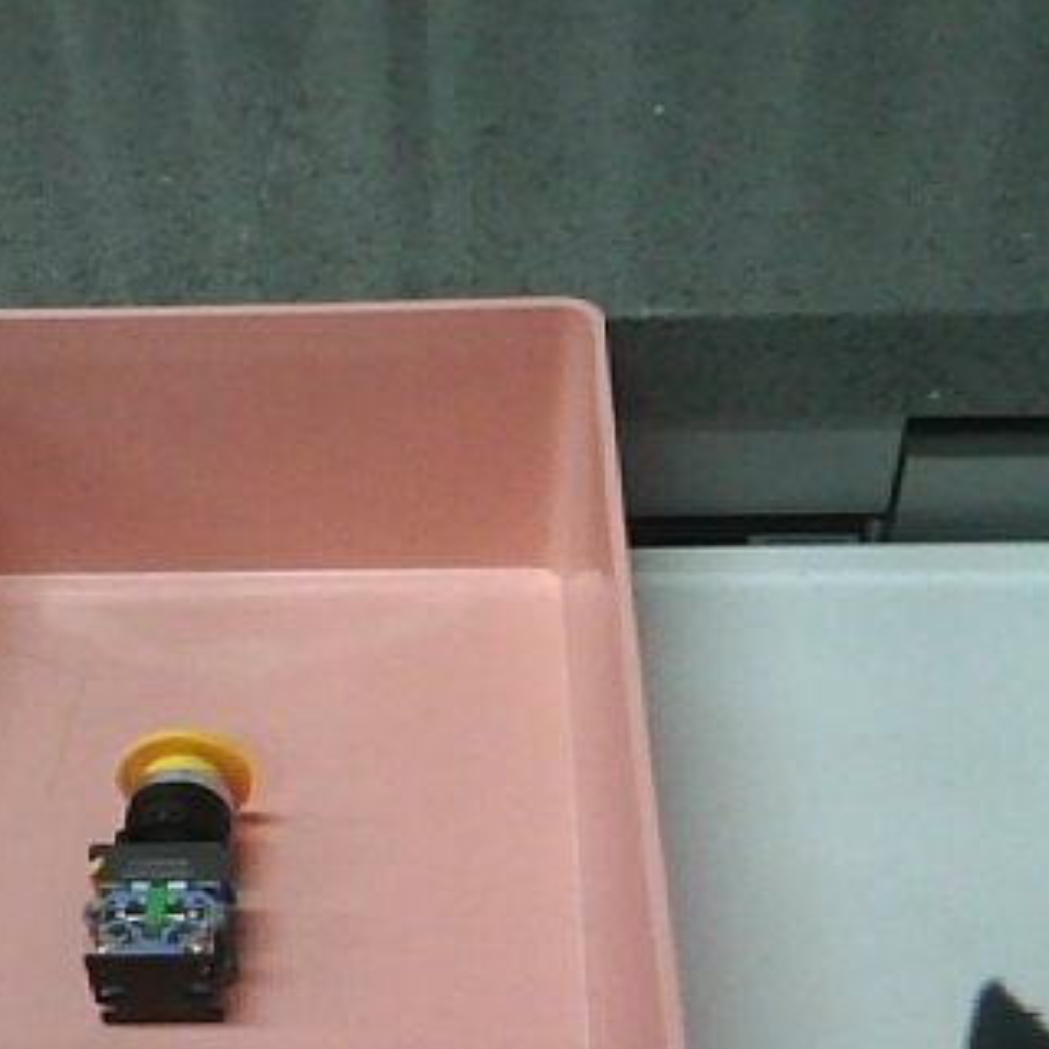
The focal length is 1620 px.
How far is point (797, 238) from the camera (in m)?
0.557
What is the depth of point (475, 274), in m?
0.548
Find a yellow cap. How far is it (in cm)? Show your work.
Position in the image: (179, 744)
Edges: (124, 758), (255, 773)
Size in pixels = sqrt((255 - 124)^2 + (773 - 758)^2) = 132 px
Actual size ≈ 3.8 cm
Depth = focal length * actual size / size in pixels = 1620 * 3.8 / 132 = 46.6 cm
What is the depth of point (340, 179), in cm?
61.0
